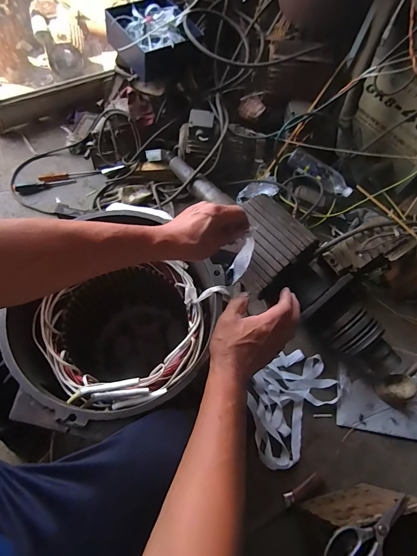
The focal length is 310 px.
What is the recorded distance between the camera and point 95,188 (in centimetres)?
113.3

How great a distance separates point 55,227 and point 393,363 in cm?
82.8

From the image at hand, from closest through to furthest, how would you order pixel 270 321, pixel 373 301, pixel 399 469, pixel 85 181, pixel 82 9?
pixel 270 321 < pixel 399 469 < pixel 373 301 < pixel 85 181 < pixel 82 9

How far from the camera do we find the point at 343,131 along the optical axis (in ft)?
3.46

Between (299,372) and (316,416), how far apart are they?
4.88 inches

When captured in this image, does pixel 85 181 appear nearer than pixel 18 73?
Yes

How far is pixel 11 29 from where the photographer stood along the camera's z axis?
101.9 centimetres

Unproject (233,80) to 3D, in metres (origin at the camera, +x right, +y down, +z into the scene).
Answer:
(0.086, -0.697, 1.134)

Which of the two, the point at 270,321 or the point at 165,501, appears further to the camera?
the point at 270,321

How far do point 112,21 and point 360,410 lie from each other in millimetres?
1356

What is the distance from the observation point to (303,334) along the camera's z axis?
948 mm

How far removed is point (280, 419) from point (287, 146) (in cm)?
87.4

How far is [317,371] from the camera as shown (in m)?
0.92

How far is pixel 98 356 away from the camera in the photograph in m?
0.85

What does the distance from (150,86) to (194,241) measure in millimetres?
911

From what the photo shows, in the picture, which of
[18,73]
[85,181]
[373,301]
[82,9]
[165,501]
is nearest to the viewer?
[165,501]

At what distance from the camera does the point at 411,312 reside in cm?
103.3

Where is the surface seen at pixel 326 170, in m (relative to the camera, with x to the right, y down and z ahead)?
(0.400, -0.361, 1.087)

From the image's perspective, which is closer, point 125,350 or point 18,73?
point 125,350

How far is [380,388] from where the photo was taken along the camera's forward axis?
86.5 centimetres

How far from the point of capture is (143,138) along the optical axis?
1.09m

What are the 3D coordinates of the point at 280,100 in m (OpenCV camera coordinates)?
(0.248, -0.616, 1.118)

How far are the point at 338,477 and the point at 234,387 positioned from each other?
628 millimetres
